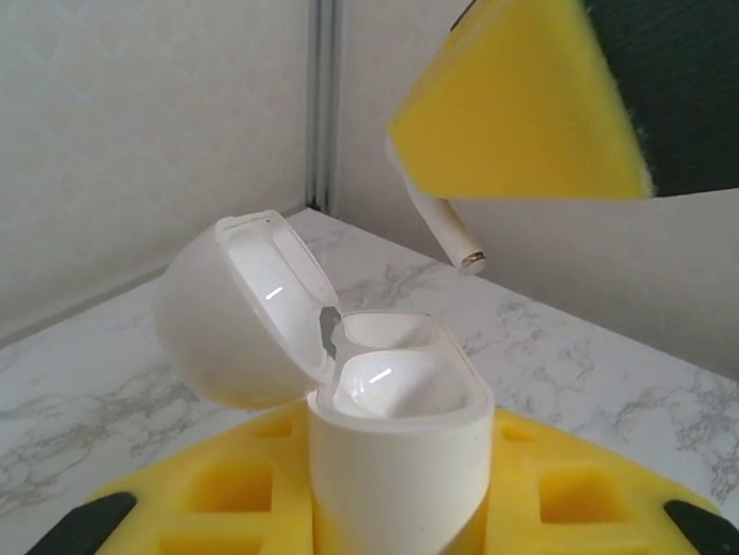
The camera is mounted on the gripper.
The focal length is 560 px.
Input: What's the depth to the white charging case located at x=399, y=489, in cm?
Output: ~5.5 centimetres
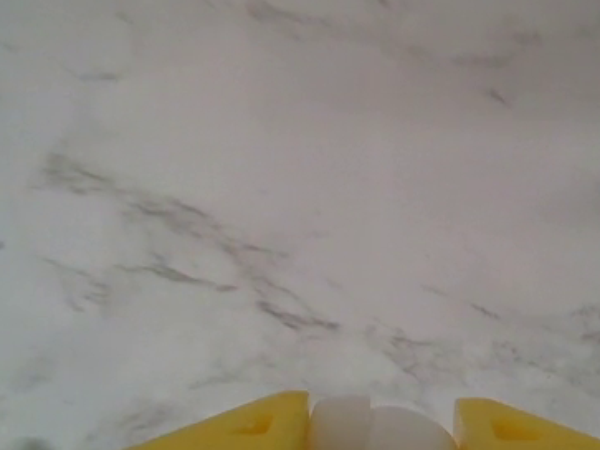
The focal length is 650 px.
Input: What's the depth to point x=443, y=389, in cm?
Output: ~21.9 centimetres
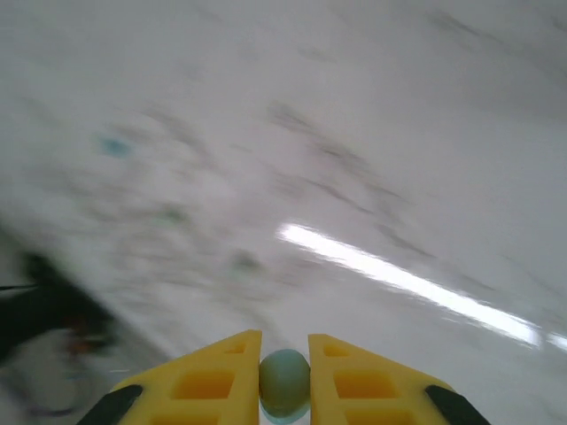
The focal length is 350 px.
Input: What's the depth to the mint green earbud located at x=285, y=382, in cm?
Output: ~8.2 centimetres
